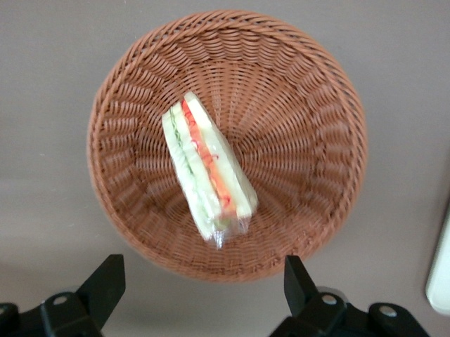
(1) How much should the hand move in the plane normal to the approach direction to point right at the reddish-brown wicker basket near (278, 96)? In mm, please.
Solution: Right: 72 mm; up: 112 mm.
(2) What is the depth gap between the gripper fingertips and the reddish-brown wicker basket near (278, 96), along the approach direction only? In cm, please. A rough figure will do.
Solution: 17 cm.
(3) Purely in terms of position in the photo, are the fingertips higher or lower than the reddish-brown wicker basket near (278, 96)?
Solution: Lower.
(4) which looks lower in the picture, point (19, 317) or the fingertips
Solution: Point (19, 317).
